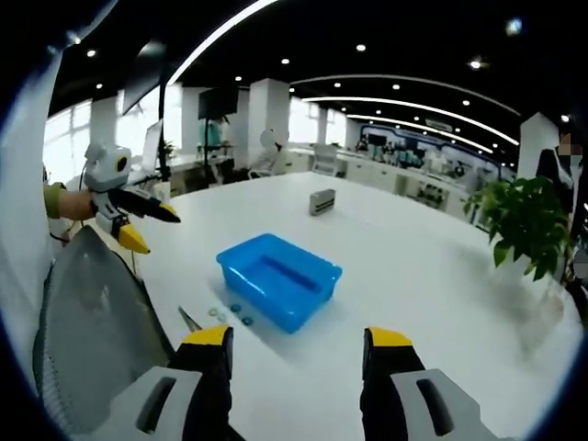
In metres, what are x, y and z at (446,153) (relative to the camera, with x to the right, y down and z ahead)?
(3.847, -2.074, 3.528)

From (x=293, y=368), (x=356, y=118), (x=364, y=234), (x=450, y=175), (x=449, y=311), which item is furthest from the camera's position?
(x=356, y=118)

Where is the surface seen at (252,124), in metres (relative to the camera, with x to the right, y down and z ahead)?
(-1.003, -2.514, 3.828)

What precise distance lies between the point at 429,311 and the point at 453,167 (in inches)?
207.85

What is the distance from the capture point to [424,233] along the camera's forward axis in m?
0.556

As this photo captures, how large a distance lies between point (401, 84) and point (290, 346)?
180.20 inches

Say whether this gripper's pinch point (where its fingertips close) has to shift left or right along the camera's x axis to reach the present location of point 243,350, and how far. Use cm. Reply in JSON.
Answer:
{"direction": "left", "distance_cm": 7.1}

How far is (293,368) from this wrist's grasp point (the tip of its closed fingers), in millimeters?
117

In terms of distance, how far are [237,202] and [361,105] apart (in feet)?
19.907

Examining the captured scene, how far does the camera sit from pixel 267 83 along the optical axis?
3.119 m

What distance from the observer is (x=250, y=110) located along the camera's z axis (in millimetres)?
3706

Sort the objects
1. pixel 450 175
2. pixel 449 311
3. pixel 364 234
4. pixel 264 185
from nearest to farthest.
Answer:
pixel 449 311 < pixel 364 234 < pixel 264 185 < pixel 450 175

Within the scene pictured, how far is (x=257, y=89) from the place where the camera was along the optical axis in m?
3.335

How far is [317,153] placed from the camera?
9.990 ft

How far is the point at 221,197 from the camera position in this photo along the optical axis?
70.8 centimetres

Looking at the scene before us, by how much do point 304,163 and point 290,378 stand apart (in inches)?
135.19

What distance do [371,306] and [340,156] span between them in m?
3.167

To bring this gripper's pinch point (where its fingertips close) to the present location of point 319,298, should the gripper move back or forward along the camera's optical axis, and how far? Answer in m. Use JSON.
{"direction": "forward", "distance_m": 0.113}

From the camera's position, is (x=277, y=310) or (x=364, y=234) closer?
(x=277, y=310)

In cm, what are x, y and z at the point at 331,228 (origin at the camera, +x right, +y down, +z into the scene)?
(9.7, -1.9, 53.6)

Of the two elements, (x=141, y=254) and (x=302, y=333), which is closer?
(x=302, y=333)

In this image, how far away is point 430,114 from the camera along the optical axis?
3503 millimetres

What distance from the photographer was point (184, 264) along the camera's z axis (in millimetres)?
342

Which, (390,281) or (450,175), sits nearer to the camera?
(390,281)

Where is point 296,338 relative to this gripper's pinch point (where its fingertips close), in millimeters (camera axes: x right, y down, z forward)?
(-4, 75, 105)

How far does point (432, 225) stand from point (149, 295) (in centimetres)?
88.6

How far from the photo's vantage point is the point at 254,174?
2308 millimetres
